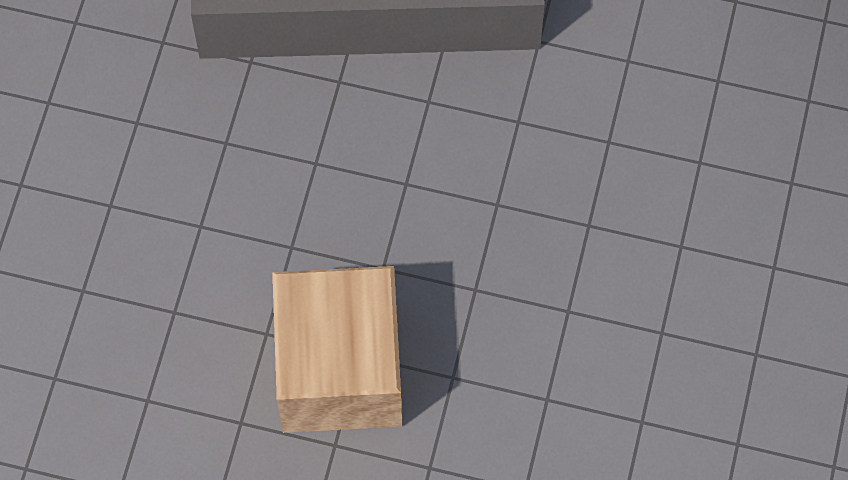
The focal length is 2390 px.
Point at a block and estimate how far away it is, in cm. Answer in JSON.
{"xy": [337, 349], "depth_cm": 64.0}
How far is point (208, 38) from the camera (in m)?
0.695
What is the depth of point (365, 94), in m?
0.703
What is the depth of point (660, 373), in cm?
67.1
